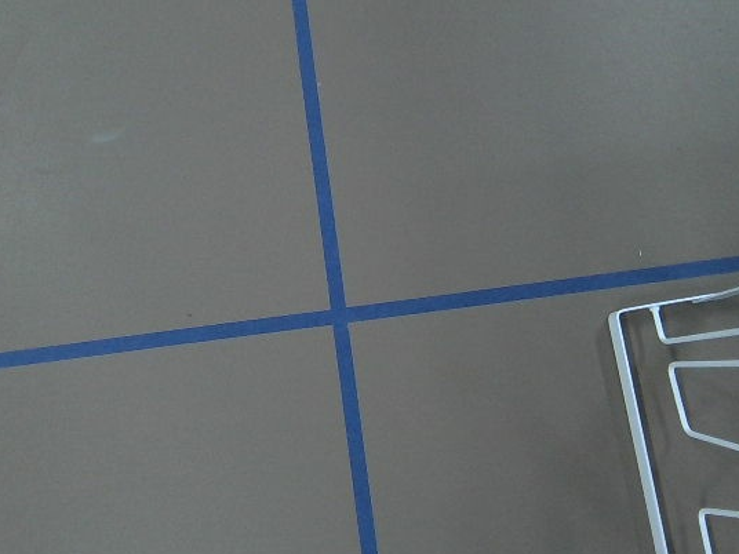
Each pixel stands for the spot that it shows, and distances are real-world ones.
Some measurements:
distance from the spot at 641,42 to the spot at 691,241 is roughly 14.2 cm
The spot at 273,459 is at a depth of 40.0 cm.
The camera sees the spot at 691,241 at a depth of 42.7 cm.
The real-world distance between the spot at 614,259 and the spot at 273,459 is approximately 25.5 cm.
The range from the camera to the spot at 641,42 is 45.1 cm.
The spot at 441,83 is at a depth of 44.4 cm.
